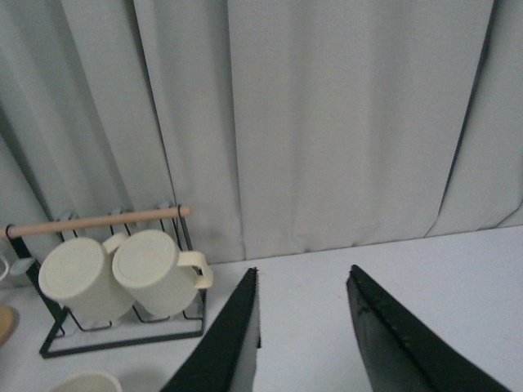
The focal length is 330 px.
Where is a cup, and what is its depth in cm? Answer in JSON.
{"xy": [157, 273], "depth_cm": 34.5}
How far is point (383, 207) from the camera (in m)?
0.50
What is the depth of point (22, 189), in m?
0.43
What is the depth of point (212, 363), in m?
0.06
